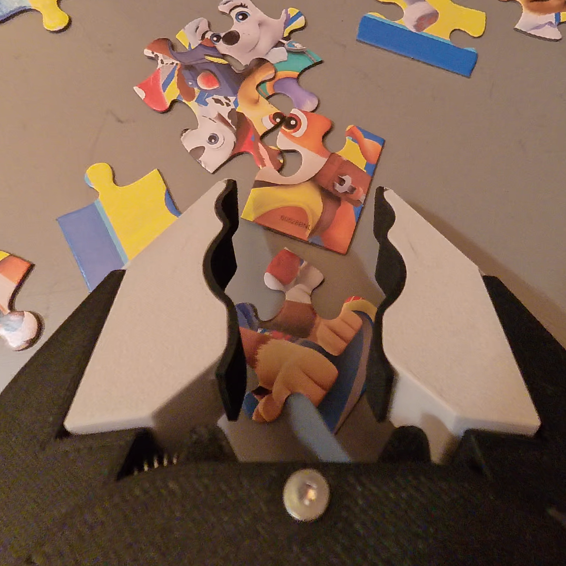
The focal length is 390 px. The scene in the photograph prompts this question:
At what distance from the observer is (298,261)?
0.16 metres

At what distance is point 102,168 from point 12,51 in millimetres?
79

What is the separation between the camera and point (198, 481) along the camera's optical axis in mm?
57

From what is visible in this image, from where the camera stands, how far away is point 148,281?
3.67 inches

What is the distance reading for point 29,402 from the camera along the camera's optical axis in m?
0.07

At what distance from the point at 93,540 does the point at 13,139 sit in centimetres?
17.9

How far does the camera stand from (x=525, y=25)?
178 mm

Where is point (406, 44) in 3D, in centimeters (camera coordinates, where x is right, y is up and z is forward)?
(6.2, 12.2, 17.8)

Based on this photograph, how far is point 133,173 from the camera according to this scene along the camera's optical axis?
0.555ft

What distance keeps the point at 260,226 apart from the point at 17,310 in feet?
0.32

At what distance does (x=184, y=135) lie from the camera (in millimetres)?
171

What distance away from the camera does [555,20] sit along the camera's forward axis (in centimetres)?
17.9

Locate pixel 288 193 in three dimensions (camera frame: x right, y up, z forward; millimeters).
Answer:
(3, 41, 166)

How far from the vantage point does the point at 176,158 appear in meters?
0.17

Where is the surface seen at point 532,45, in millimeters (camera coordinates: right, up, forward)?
(130, 124, 177)

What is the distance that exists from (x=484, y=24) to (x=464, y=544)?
227 millimetres
